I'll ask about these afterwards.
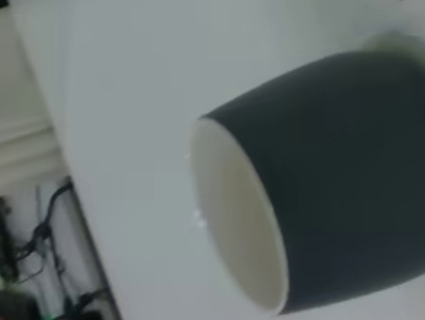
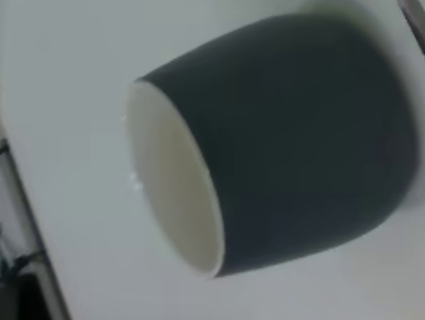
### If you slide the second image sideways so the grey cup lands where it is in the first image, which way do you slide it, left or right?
Right.

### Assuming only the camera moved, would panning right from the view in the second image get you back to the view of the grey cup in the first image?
No.

